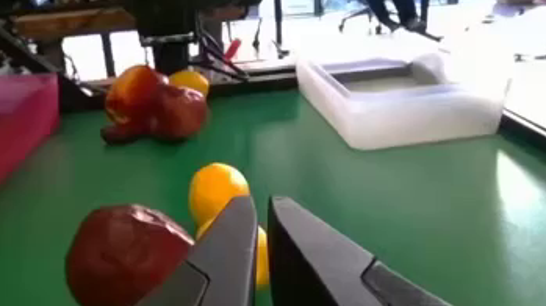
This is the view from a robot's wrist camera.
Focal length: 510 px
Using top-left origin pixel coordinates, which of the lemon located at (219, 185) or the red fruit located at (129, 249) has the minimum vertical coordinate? the lemon
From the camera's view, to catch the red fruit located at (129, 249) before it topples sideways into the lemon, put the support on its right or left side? right
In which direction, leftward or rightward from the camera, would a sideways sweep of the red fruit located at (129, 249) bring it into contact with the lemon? rightward
